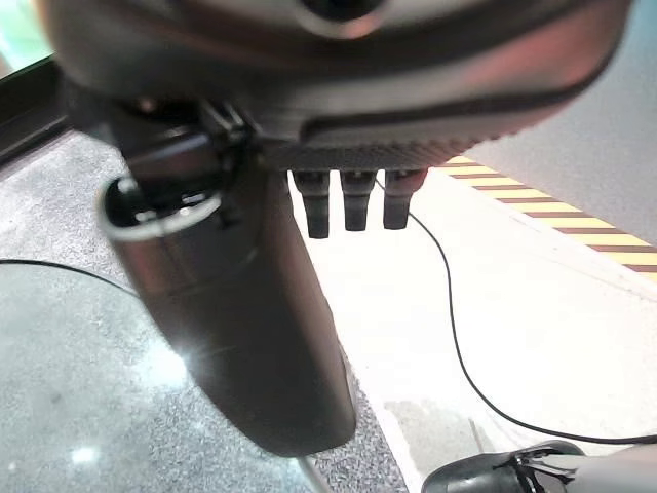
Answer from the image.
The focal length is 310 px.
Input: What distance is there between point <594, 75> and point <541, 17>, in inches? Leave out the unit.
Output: 0.8
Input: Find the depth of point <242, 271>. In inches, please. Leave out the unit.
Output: 3.0
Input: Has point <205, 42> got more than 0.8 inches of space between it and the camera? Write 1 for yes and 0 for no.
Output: 1
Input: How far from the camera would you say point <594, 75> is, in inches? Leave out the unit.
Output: 2.4
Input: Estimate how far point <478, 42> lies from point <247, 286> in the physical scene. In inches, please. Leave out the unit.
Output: 2.7
